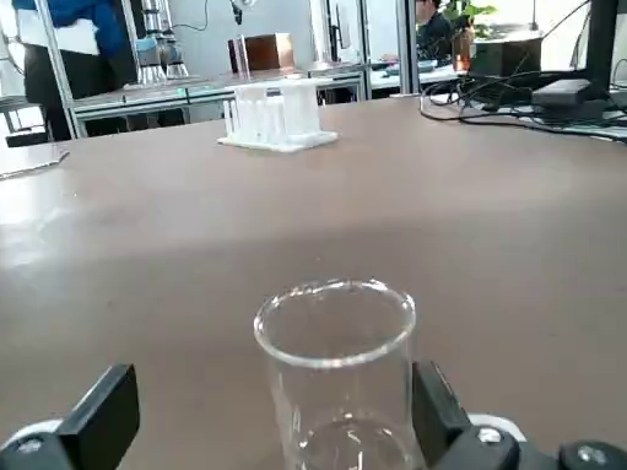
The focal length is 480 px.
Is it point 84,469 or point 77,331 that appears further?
point 77,331

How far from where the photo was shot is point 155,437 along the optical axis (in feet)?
0.61

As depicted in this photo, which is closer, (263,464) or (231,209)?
(263,464)

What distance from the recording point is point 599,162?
0.48m

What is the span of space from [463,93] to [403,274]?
819mm

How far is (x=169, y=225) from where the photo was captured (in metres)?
0.44

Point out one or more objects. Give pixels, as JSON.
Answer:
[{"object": "clear glass beaker", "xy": [339, 414]}]

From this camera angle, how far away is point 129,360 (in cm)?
23.9

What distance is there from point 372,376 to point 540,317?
13.0 cm

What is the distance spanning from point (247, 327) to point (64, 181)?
565 mm

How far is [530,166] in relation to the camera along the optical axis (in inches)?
19.56

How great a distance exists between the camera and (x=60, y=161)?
33.61 inches

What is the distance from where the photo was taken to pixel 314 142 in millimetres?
737

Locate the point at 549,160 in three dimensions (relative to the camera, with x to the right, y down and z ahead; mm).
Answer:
(256, -82, 516)

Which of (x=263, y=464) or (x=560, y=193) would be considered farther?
(x=560, y=193)

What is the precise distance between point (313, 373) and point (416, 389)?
0.04 metres

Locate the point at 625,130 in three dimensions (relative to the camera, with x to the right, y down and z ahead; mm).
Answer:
(401, -135, 609)

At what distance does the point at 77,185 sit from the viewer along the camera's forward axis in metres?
0.65
